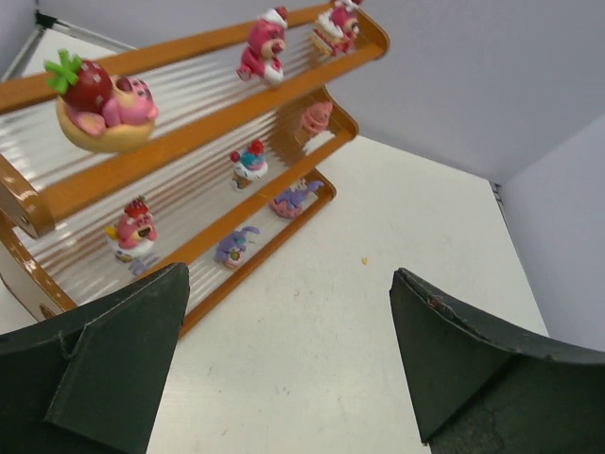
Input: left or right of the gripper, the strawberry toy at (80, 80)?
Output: left
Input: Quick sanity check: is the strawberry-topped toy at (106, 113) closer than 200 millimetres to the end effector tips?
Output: yes
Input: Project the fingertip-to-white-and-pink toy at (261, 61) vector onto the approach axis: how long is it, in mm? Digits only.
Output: 259
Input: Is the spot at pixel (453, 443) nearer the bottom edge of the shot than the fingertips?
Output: yes
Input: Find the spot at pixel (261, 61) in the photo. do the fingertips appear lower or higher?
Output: lower
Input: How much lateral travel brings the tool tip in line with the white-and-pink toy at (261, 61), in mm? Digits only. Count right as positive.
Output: -36
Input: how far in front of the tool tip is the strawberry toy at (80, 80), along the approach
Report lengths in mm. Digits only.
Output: 119
